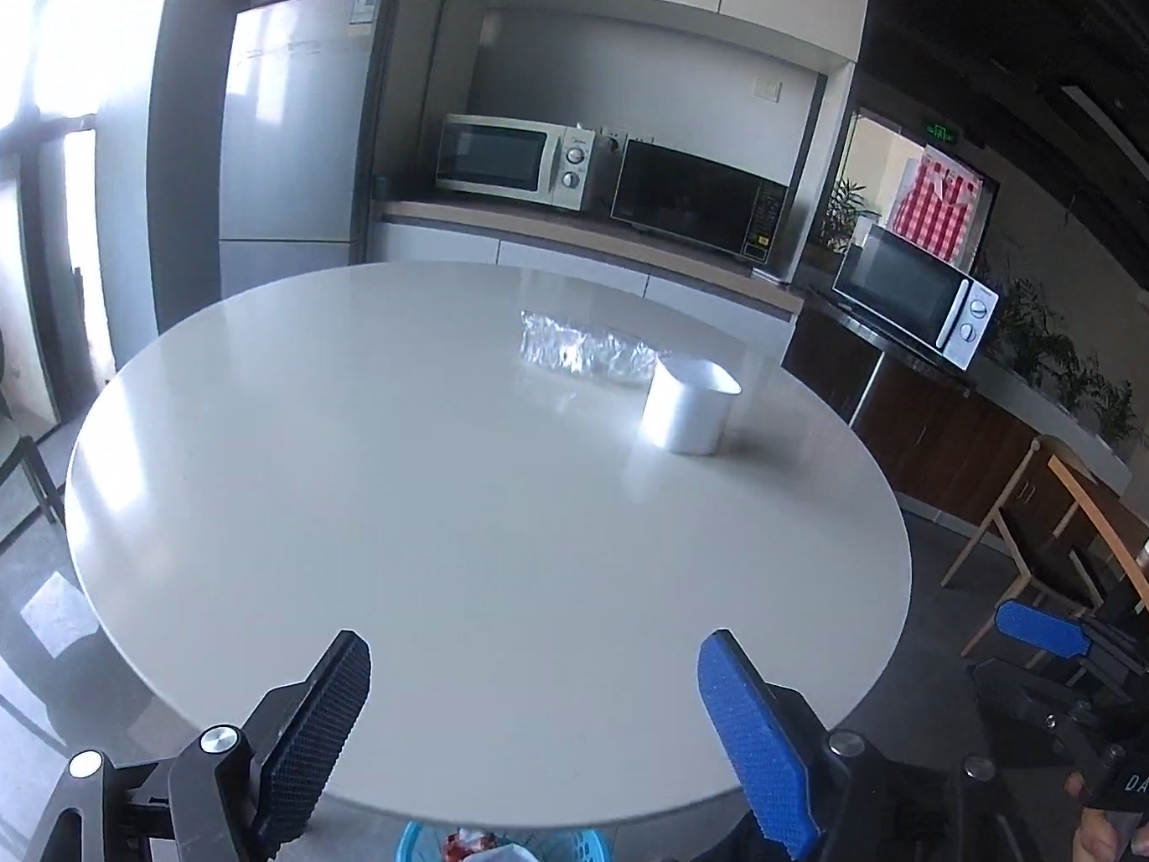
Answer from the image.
**Question:** Identify the one closer to the camera: the white container or the round white table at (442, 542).
**Answer:** round white table

**Question:** Determine whether the white container is wider than 130 mm. Answer yes or no.
**Answer:** no

**Question:** Please report the distance between the lens and the fridge. Use millimetres.
**Answer:** 1002

